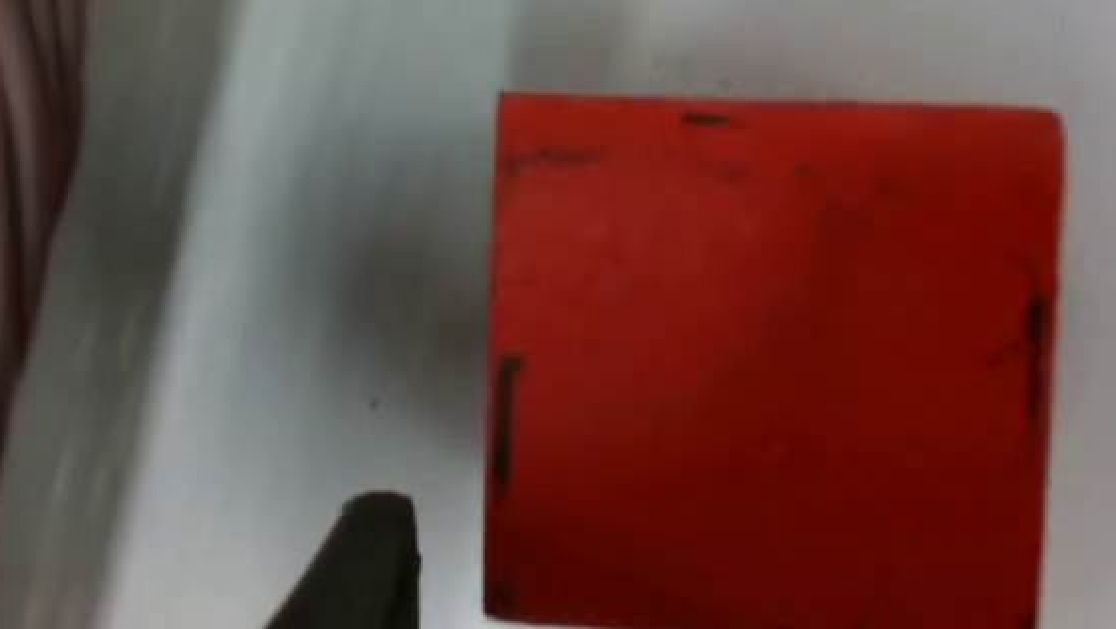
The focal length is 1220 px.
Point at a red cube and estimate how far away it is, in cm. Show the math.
Location: (774, 371)
Edges: (490, 359), (1049, 384)
Span in pixels = √((1049 - 490)² + (384 - 359)²) = 560 px
Actual span ≈ 4.9 cm
Depth = focal length · actual span / span in pixels = 1220 · 4.9 / 560 = 10.7 cm
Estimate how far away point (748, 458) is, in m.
0.112
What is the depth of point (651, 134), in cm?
11.3
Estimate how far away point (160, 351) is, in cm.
16.8
